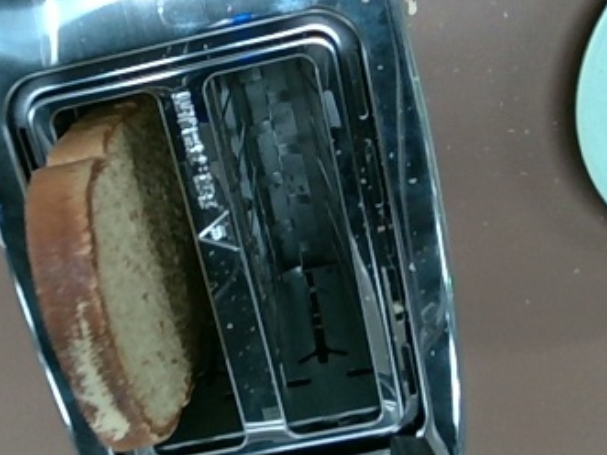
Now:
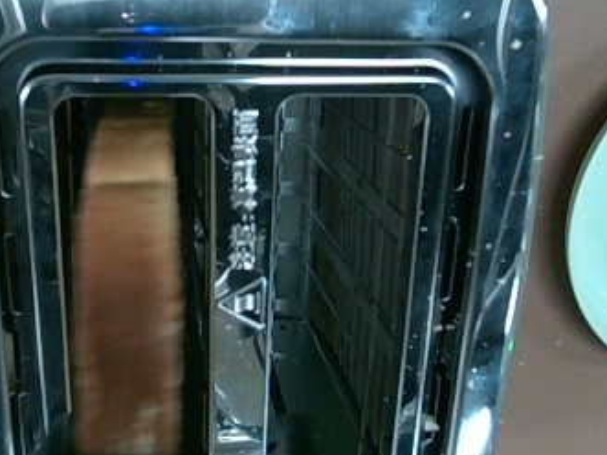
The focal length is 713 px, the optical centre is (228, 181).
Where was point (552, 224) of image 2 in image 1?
[568, 136]
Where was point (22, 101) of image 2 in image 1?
[31, 120]
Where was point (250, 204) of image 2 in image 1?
[202, 159]
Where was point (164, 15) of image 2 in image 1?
[106, 41]
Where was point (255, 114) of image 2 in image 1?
[188, 94]
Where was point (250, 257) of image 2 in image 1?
[213, 198]
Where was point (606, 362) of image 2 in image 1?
out of view
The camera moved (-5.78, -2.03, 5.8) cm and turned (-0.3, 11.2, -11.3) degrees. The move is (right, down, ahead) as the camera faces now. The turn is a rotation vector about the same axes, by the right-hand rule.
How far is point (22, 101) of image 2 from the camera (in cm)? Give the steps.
Same point in image 1: (31, 120)
Lens distortion: small
Corrected for the turn = (31, 120) rotated by (0.3, -11.2, 11.3) degrees = (-111, 57)
Shift in x = -111 - 22 = -133 px
Pixels from centre = -111 - 228 = -339 px
Depth = (focal length * move right - pixels from centre * move ahead) / shift = (713 * (-5.78) - (-339) * 5.8) / (-133) = (-4121.14 - (-1966.2)) / (-133) = -2154.94 / (-133) = 16.2 cm
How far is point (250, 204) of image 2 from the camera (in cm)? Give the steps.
Same point in image 1: (202, 159)
Lens distortion: small
Corrected for the turn = (202, 159) rotated by (0.3, -11.2, 11.3) degrees = (66, 136)
Shift in x = 66 - 250 = -184 px
Pixels from centre = 66 - 228 = -162 px
Depth = (focal length * move right - pixels from centre * move ahead) / shift = (713 * (-5.78) - (-162) * 5.8) / (-184) = (-4121.14 - (-939.6)) / (-184) = -3181.54 / (-184) = 17.3 cm
